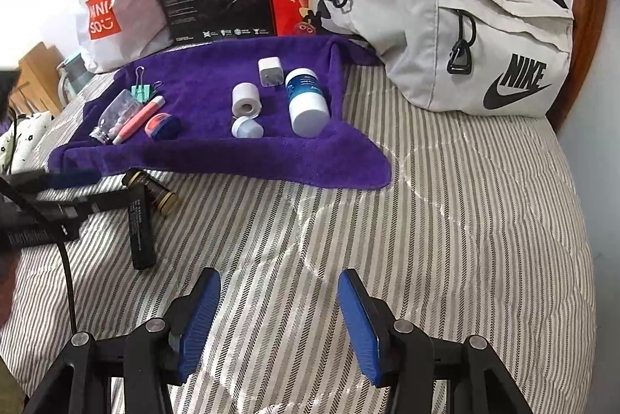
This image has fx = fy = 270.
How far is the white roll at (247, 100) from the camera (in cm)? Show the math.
Actual size ≈ 2.8 cm
Opposite edges: (232, 100), (260, 100)
Size in pixels = 260 − 232 = 28 px
Depth = focal length × actual size / size in pixels = 270 × 2.8 / 28 = 27.0 cm
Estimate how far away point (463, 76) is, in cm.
19.7
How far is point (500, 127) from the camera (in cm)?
23.7
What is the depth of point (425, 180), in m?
0.21
